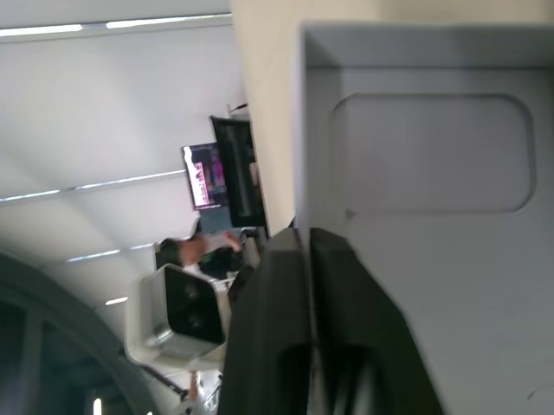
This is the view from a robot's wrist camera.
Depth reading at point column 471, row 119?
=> Approx. 4.7 inches
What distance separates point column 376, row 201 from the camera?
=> Approx. 4.7 inches
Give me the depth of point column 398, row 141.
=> Approx. 4.7 inches
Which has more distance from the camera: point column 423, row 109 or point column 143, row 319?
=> Point column 143, row 319
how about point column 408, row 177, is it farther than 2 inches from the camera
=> Yes
